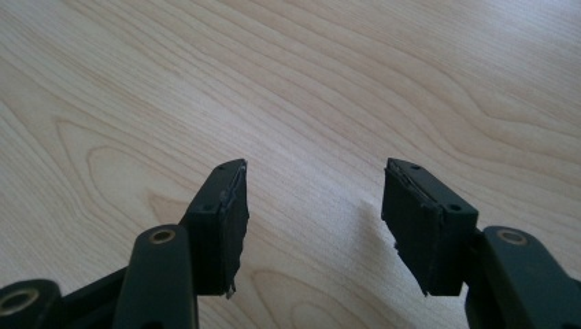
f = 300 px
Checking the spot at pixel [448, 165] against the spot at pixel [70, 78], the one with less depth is the spot at pixel [448, 165].
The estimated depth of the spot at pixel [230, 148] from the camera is 14.0cm.
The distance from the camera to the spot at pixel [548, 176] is 12.7cm.
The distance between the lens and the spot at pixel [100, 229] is 12.9cm.
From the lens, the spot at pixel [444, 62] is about 15.2cm away.
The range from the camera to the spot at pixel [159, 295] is 5.1cm.
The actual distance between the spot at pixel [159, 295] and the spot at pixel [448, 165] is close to 12.5cm.
